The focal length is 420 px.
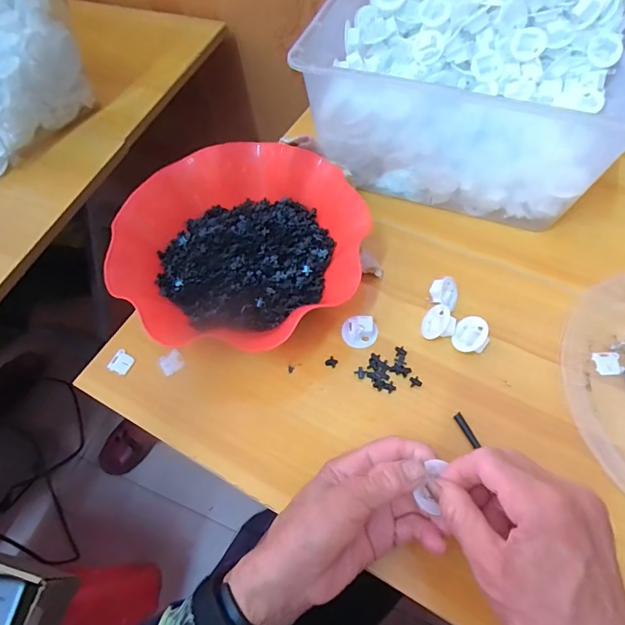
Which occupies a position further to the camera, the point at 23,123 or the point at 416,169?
the point at 23,123

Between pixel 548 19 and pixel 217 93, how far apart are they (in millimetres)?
478

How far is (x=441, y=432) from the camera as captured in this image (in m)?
0.344

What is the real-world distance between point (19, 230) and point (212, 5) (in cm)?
43.7

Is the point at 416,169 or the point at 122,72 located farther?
the point at 122,72

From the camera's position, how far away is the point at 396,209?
0.448 m

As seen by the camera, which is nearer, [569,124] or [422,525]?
[422,525]

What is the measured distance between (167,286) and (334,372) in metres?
0.169

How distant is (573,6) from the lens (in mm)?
402

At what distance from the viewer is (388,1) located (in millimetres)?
437

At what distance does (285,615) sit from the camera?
0.850ft

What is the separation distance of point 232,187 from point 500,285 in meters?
0.292

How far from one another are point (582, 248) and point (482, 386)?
0.628 ft

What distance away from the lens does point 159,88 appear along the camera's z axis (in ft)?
1.759

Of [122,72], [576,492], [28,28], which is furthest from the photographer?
[122,72]

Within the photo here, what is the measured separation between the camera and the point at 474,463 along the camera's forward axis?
9.80 inches

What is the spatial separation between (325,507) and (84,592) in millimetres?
473

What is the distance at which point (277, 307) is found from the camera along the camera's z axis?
0.381 metres

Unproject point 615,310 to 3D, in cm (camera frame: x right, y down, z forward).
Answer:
(26.8, -0.2, 37.4)

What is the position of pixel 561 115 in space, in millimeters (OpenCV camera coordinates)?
(244, -193, 415)

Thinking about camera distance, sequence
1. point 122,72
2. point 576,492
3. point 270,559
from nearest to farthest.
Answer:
point 576,492, point 270,559, point 122,72

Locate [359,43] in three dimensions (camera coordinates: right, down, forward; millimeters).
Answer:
(48, -273, 429)

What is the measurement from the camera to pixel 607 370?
352 millimetres
